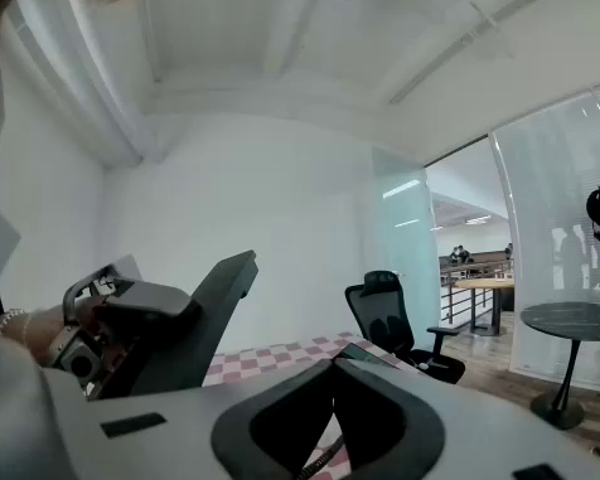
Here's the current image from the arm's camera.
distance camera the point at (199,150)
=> 1.48m
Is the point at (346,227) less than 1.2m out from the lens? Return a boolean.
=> False
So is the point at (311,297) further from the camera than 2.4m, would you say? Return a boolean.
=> False
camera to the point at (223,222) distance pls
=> 1.44m
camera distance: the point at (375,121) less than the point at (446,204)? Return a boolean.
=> True
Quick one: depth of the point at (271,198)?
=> 1.55m
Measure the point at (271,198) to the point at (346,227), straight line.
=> 0.68m
